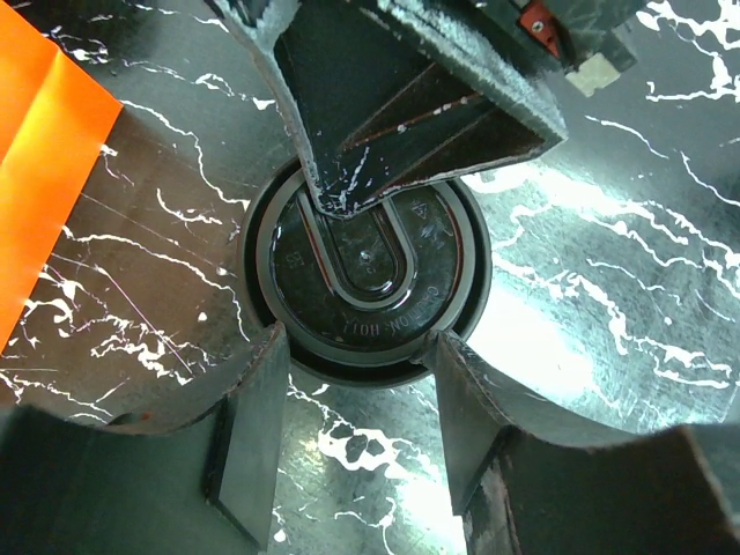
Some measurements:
the takeout coffee at <364, 272> observed depth ... 14.8 centimeters
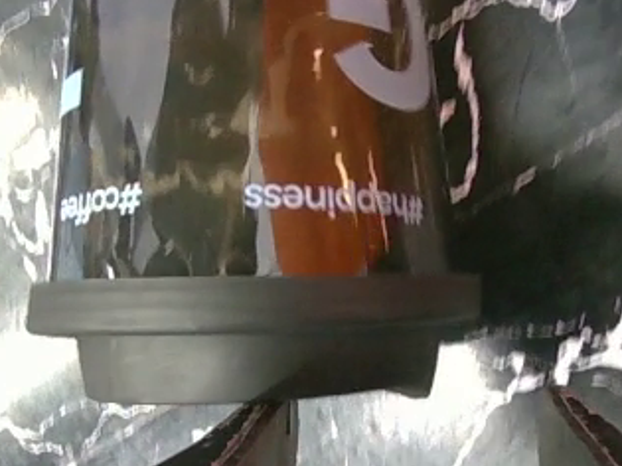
the takeout coffee at <259, 115> observed depth ... 12.6 centimeters
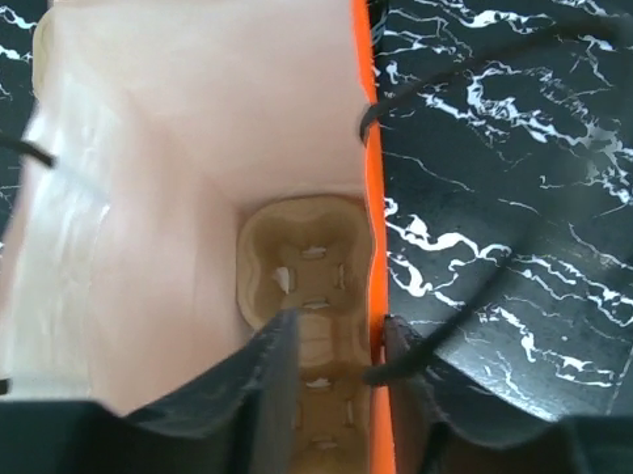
the cardboard cup carrier at <309, 266> observed depth ... 42.3 centimeters
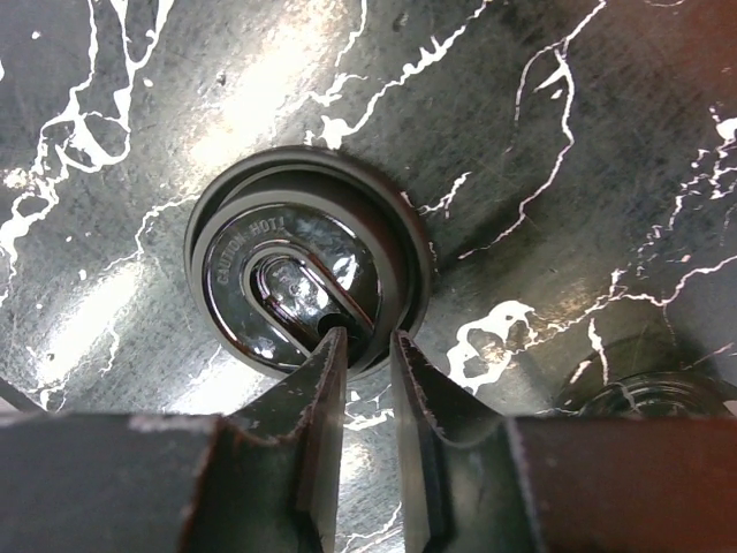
the takeout coffee at <306, 277> observed depth ... 14.8 centimeters
